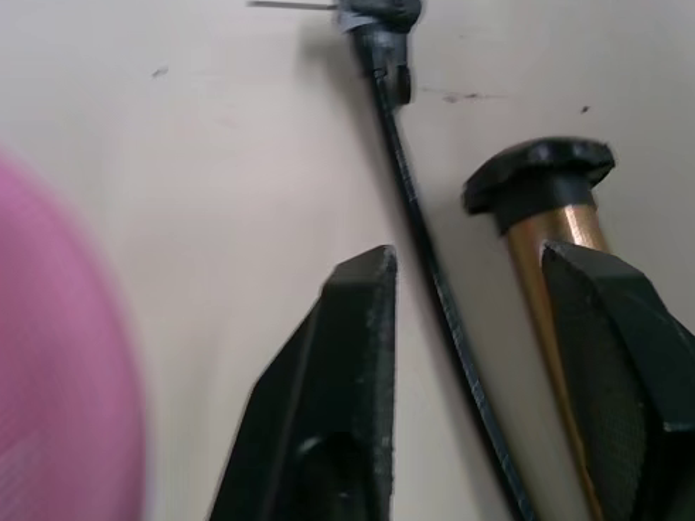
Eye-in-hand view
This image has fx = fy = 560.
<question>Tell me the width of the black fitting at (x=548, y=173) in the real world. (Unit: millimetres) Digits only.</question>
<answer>19</answer>
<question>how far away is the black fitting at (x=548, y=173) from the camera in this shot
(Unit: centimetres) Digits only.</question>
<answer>15.2</answer>
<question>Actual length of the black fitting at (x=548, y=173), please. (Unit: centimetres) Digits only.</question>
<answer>4.4</answer>
